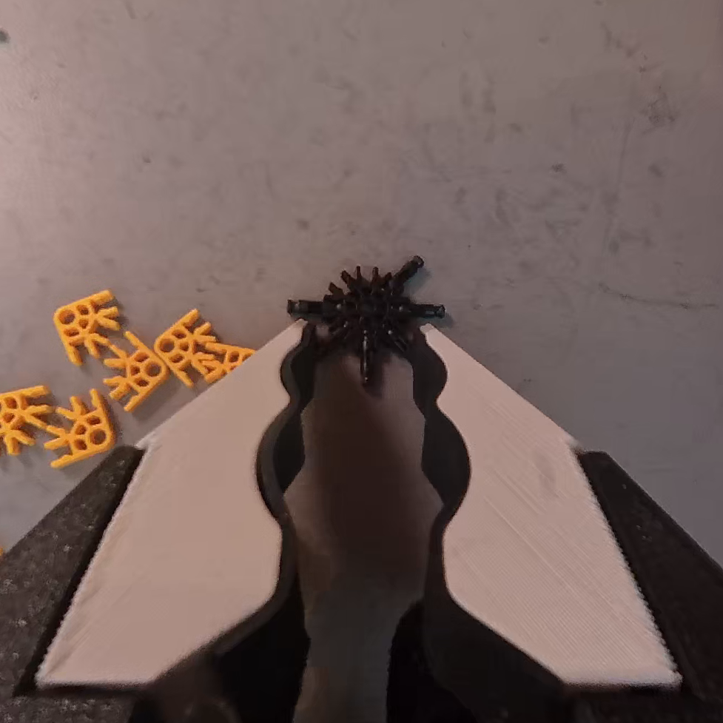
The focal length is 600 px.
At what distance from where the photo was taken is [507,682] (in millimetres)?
66

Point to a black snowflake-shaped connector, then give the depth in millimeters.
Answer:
[367,312], 155 millimeters

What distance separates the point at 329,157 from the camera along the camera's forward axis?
6.75 inches

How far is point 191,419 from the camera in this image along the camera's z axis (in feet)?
0.336

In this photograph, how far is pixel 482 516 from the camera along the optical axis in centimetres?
8.2

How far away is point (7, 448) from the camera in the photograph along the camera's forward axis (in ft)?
0.452

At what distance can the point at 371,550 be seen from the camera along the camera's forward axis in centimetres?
14.3

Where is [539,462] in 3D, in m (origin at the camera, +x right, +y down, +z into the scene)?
(0.028, 0.016, 0.092)

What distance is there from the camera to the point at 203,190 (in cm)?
16.5

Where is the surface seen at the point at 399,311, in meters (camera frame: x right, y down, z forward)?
(0.010, -0.012, 0.155)

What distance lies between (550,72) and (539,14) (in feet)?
0.069

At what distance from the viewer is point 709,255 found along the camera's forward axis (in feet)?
0.576

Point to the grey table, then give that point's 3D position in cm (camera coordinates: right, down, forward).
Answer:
(355, 70), at (-0.1, -8.4, 18.0)
